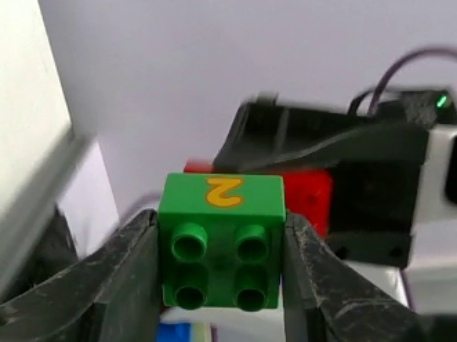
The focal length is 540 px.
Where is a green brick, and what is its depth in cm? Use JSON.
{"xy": [220, 222], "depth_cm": 13.3}
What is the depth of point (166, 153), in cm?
80.0
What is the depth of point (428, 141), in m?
0.284
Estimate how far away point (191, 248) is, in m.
0.136
